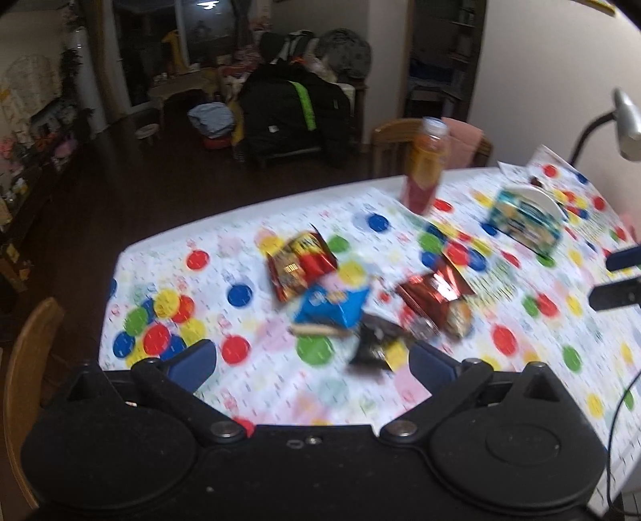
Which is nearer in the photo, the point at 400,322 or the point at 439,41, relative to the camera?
the point at 400,322

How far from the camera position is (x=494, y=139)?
1014 mm

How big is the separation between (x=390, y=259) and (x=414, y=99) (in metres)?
3.306

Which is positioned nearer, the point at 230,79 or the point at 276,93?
the point at 276,93

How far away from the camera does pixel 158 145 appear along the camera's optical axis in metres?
2.476

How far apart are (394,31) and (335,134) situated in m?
0.936

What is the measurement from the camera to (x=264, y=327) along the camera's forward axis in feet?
1.286

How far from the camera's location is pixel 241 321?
39.8 centimetres

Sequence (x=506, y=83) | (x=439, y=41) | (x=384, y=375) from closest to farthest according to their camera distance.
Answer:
1. (x=384, y=375)
2. (x=506, y=83)
3. (x=439, y=41)

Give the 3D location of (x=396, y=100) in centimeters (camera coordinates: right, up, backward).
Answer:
(63.7, 133.6, -198.0)

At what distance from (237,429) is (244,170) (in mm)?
2158

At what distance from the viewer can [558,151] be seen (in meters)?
0.735

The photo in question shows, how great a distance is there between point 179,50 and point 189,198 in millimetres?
3244

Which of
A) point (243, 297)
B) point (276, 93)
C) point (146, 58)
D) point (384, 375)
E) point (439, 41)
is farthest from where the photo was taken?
point (146, 58)

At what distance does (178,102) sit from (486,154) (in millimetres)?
3171

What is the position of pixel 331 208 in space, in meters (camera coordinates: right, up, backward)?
(0.032, 0.122, -0.560)

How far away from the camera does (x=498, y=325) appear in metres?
0.384

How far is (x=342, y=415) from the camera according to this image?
1.030 feet

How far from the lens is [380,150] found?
863 millimetres

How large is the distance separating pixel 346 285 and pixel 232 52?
184.12 inches

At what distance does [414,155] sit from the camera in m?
0.478

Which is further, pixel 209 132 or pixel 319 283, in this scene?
pixel 209 132

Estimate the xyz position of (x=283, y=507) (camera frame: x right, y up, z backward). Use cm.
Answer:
(-0.5, -3.8, -3.7)
